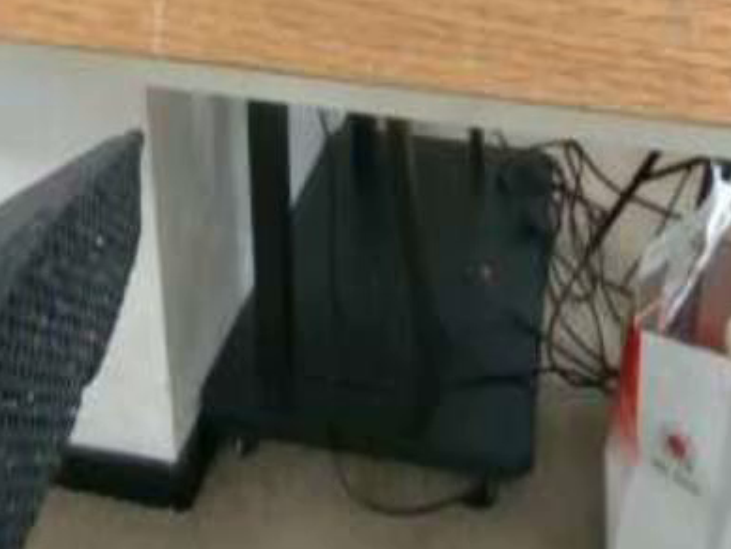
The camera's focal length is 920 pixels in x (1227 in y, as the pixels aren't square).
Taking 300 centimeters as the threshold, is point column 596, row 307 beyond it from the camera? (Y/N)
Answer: N
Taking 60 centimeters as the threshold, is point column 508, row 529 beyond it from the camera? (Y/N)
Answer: Y
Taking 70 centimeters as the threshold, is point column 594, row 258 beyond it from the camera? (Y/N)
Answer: Y
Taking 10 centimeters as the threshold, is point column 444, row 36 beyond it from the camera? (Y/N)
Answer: Y
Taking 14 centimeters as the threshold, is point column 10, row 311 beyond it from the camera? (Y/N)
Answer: N
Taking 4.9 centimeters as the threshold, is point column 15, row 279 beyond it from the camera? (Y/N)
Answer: Y
